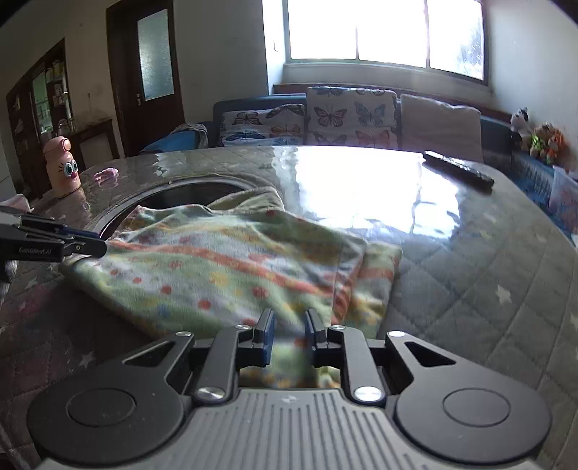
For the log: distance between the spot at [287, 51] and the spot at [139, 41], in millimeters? 1658 millimeters.
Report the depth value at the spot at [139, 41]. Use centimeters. 193.2 centimeters.
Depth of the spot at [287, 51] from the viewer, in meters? 2.184 meters.
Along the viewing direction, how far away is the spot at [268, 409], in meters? 0.052 meters.
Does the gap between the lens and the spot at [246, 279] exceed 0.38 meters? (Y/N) N.
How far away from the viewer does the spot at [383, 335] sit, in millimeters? 176 millimeters.
